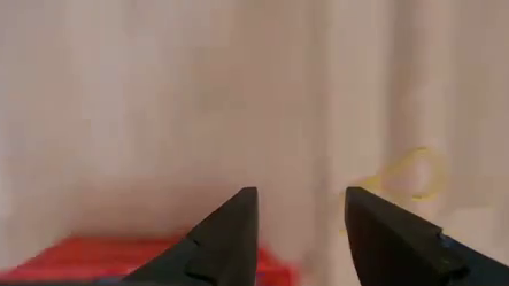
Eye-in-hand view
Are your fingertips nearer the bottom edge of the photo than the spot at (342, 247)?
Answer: No.
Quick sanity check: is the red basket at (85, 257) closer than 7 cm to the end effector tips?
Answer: No.
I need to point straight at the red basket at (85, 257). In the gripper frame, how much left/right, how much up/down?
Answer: Left 10.9 cm, then down 6.9 cm.
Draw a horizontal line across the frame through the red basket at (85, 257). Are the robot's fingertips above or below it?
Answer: Above.
